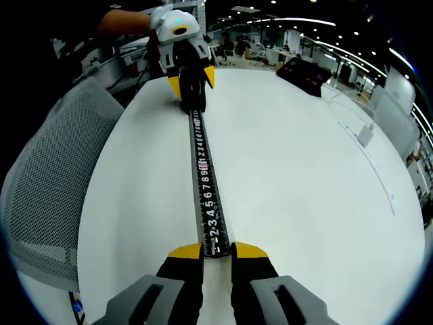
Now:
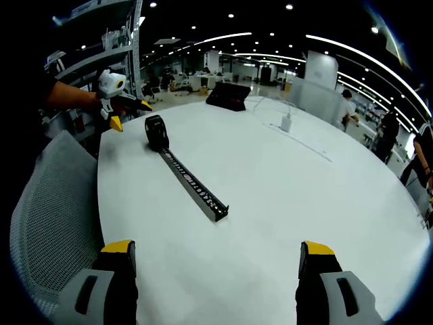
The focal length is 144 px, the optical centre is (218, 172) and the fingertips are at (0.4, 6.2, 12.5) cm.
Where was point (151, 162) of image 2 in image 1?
[176, 125]
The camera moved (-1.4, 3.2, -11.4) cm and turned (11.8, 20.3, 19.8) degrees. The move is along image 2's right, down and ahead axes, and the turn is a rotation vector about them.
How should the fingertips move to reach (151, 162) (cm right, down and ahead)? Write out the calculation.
Match in image 1: (176, 125)
Lens distortion: small
Without the rotation = (176, 125) rotated by (-11.8, -20.3, -19.8) degrees = (104, 179)
Parallax in x = 104 - 151 = -47 px
Pixels from centre = 104 - 218 = -114 px
Depth = (focal length * move right - pixels from centre * move ahead) / parallax = (144 * (-1.4) - (-114) * (-11.4)) / (-47) = (-201.6 - 1299.6) / (-47) = -1501.2 / (-47) = 31.9 cm
Right of the camera: about -16.1 cm
Down from the camera: about -2.4 cm
Offset = (right, down, depth) - fingertips = (-16.1, -2.4, 31.9) - (0.4, 6.2, 12.5) = (-16.5, -8.6, 19.4) cm
Between the fingers? no
